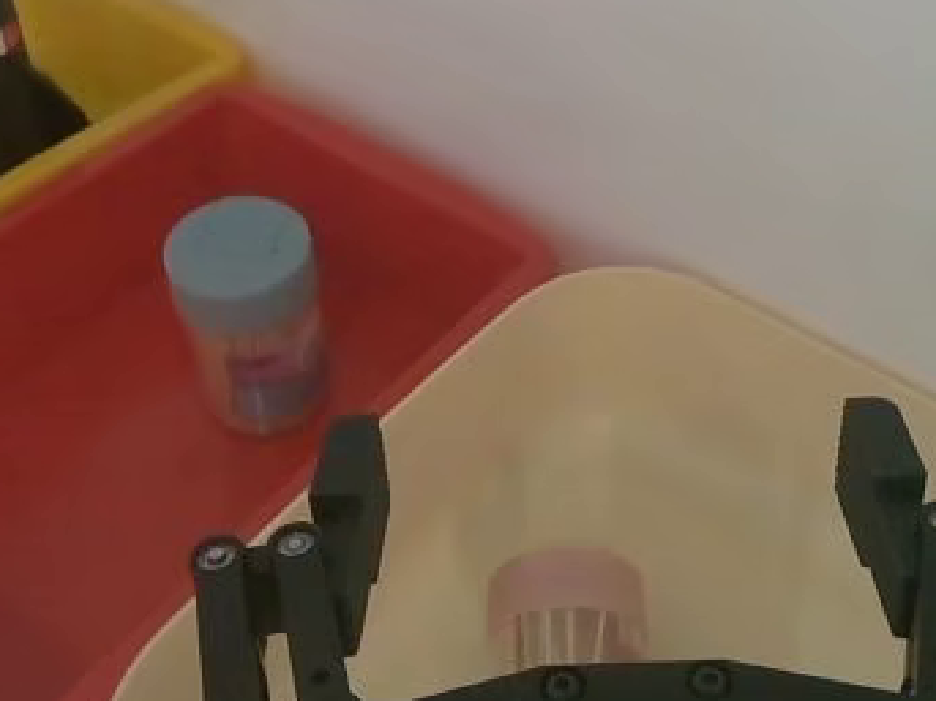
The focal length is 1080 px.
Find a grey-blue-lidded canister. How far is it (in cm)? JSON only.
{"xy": [241, 260], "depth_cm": 35.8}
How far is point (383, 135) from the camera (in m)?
0.454
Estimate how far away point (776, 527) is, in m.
0.384
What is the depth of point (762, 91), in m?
0.327
